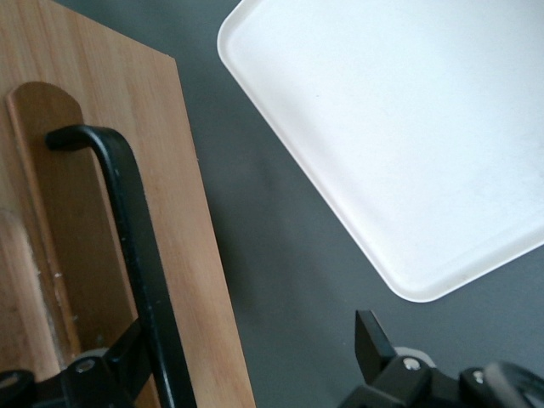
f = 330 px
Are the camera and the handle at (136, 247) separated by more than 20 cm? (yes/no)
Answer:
no
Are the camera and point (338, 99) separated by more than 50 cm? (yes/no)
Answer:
no
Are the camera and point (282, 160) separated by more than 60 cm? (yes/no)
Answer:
no
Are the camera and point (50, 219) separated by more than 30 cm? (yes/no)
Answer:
no
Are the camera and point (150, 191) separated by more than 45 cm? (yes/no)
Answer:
no
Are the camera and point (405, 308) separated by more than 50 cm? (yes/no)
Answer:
no
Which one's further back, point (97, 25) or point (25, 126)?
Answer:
point (97, 25)
